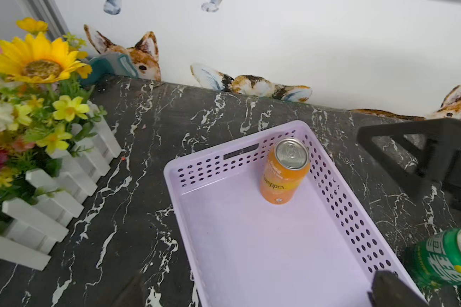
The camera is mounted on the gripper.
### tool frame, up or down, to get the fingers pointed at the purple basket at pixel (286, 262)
down

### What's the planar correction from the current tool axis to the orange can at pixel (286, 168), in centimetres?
right by 3.5, down by 8.8

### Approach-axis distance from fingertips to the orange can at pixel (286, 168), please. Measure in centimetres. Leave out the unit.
22.9

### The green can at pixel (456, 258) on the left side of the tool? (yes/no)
No.

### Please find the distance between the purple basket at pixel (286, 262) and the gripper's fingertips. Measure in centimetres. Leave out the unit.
30.7

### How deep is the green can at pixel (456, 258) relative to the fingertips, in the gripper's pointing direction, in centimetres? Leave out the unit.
15.6

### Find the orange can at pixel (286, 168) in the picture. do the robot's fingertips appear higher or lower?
Lower.

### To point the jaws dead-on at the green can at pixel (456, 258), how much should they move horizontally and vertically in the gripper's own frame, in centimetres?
right by 25.7, down by 17.3

